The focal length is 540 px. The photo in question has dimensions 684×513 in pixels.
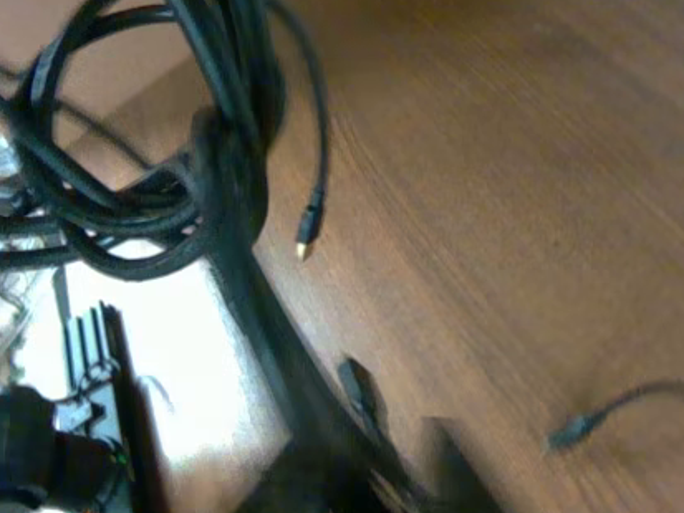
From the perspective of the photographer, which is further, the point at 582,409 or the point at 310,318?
the point at 310,318

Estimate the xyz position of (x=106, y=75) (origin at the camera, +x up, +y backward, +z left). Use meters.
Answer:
(0.265, -0.799, 0.341)

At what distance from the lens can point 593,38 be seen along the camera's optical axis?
53.0 centimetres

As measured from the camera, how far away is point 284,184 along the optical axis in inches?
24.36

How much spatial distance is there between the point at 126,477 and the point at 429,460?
27.5 cm

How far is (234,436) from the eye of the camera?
49.5 centimetres

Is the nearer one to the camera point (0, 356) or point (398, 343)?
point (398, 343)

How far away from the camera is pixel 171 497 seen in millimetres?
494

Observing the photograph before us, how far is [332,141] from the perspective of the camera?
61.8 centimetres

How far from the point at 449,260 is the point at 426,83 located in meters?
0.230

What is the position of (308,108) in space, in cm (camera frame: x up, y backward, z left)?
(18.2, -66.2, 3.9)

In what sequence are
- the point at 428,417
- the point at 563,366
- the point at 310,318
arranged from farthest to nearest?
the point at 310,318, the point at 428,417, the point at 563,366

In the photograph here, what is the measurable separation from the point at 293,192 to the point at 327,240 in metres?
0.085

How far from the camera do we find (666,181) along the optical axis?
0.431 meters

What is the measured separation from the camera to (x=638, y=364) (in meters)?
0.378

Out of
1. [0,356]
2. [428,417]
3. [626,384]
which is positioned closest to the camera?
[626,384]

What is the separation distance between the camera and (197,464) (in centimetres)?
49.9

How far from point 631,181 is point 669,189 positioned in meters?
0.030

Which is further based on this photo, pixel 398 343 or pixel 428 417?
pixel 398 343

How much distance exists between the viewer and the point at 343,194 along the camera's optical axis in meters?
0.573

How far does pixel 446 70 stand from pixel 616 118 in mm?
198

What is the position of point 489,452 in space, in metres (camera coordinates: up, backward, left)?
(-0.146, -0.395, -0.110)

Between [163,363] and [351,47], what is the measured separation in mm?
442
